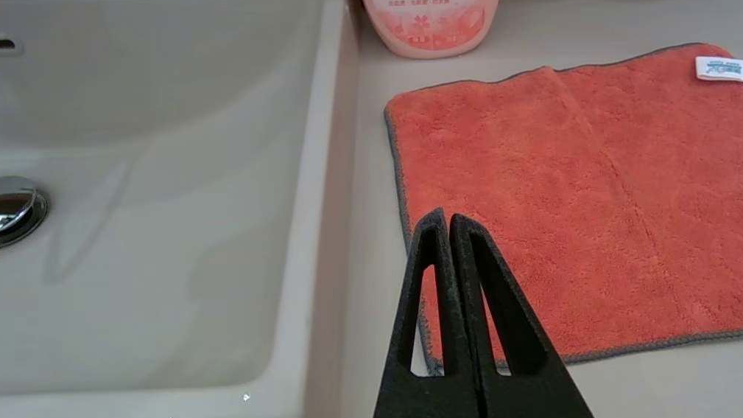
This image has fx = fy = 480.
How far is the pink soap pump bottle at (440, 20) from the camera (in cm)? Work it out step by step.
Real size ~ 9.0 cm
Opposite edges: (370, 20), (493, 20)
Size in pixels = 493 - 370 = 123 px
Distance from the camera = focal length * real size / size in pixels = 480 * 9.0 / 123 = 35.1 cm
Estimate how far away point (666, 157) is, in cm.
30.9
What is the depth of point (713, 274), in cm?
26.4
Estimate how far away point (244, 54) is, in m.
0.369
